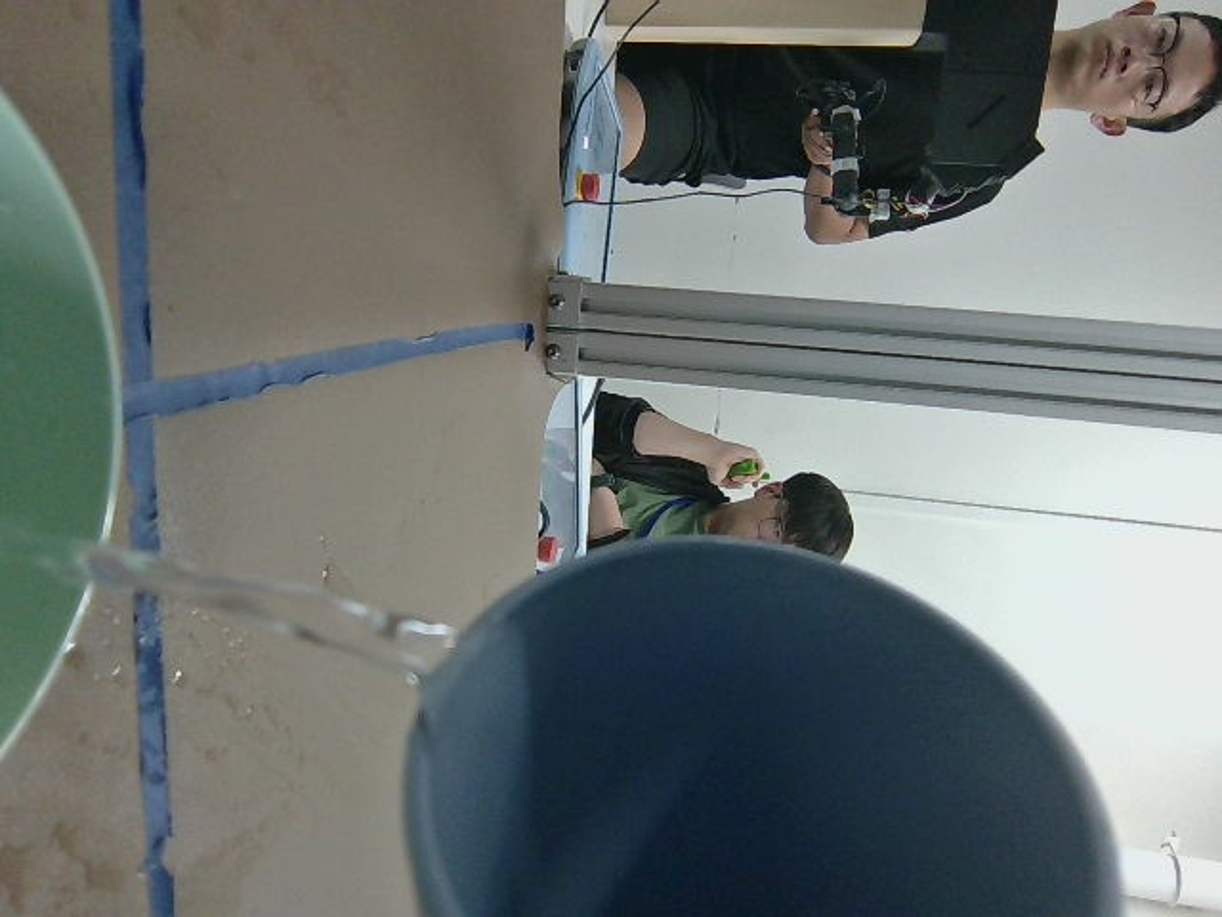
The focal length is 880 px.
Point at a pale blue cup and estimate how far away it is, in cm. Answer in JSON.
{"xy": [762, 746], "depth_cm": 16.4}
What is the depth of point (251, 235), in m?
0.257
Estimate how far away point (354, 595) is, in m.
0.350
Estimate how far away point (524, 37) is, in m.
0.493
